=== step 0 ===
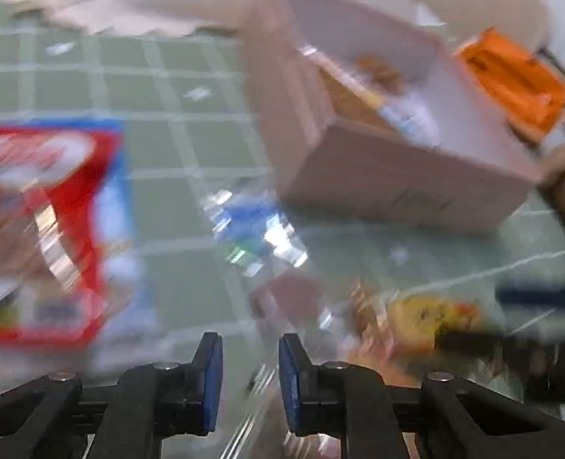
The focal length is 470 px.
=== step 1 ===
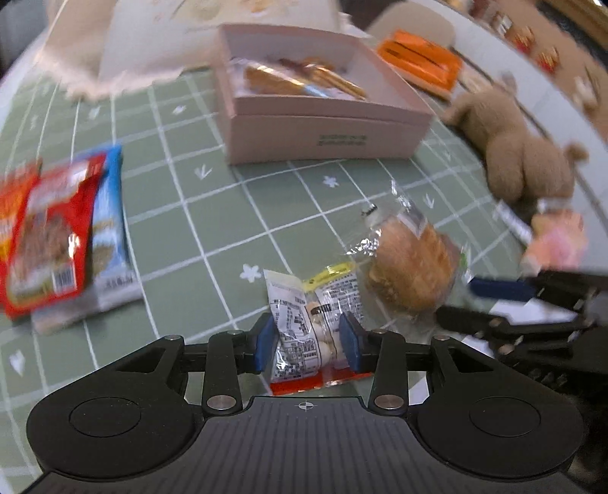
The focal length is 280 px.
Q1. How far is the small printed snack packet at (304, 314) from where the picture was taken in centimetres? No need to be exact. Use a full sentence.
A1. The small printed snack packet at (304, 314) appears at a camera distance of 15 cm.

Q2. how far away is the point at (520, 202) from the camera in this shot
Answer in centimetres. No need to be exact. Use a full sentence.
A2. From where the picture was taken, the point at (520, 202) is about 31 cm away.

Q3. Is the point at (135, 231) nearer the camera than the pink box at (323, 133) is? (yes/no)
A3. Yes.

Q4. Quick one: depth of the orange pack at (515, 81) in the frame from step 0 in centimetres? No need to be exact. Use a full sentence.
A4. Looking through the camera, the orange pack at (515, 81) in the frame from step 0 is about 51 cm away.

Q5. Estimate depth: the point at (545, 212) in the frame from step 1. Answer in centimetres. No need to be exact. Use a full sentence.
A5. The depth of the point at (545, 212) in the frame from step 1 is 30 cm.

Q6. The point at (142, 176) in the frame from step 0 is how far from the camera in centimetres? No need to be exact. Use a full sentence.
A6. The camera is separated from the point at (142, 176) in the frame from step 0 by 26 cm.

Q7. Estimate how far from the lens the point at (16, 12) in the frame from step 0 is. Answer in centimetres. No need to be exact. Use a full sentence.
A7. The camera sees the point at (16, 12) in the frame from step 0 at a depth of 30 cm.

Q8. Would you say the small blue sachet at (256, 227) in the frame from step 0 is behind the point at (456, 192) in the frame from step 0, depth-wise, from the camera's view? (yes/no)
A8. No.

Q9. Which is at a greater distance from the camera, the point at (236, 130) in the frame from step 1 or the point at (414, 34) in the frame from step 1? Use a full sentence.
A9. Of the two, the point at (236, 130) in the frame from step 1 and the point at (414, 34) in the frame from step 1, the farther is the point at (414, 34) in the frame from step 1.

